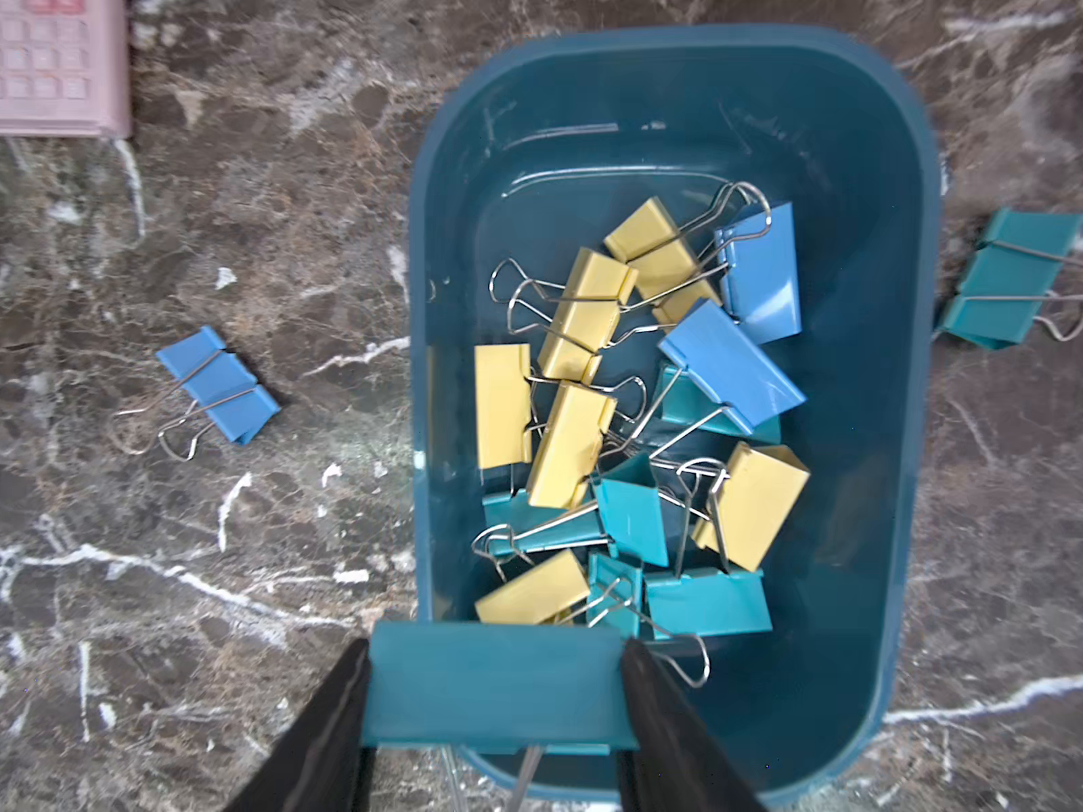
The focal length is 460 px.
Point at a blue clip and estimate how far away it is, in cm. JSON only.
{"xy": [757, 285], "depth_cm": 18.2}
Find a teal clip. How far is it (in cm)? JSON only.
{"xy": [708, 601], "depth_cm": 20.3}
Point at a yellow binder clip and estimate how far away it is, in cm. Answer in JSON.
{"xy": [581, 407], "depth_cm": 19.2}
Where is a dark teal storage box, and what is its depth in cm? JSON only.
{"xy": [595, 122], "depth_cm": 17.3}
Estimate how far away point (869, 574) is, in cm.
15.7
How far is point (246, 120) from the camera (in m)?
0.208
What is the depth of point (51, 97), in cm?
19.5
